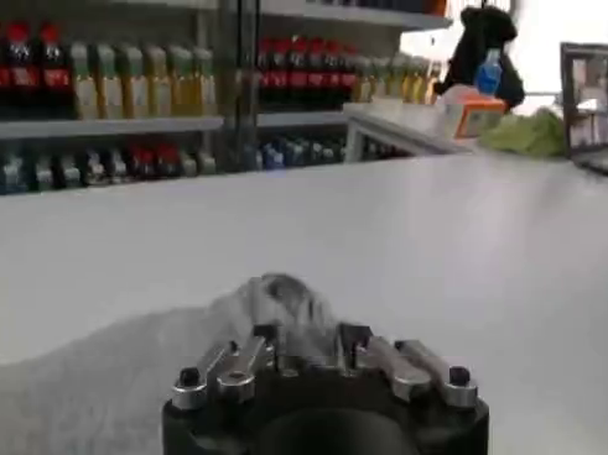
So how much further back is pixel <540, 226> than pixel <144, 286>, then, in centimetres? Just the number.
22.0
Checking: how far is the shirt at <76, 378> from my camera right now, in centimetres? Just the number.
25.5
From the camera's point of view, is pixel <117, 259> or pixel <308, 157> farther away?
pixel <308, 157>
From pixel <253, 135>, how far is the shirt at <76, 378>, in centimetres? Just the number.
113.3
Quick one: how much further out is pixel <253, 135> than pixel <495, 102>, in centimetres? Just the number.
24.2
